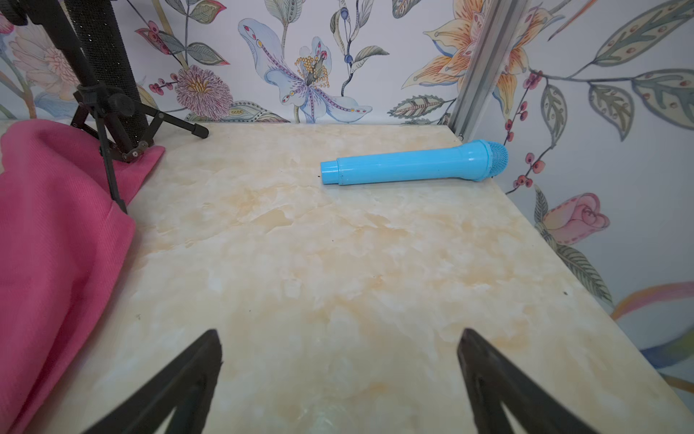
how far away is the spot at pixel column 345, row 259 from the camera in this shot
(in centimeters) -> Looks like 22.4cm.
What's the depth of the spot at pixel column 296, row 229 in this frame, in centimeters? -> 24.5cm, roughly.
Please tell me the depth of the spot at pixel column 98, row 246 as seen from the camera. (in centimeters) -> I'd estimate 19.2cm.
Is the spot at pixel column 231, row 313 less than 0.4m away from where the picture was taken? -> Yes
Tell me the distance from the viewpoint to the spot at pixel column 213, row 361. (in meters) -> The depth is 0.090m.
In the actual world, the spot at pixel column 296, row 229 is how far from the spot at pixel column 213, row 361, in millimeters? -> Roughly 159mm.
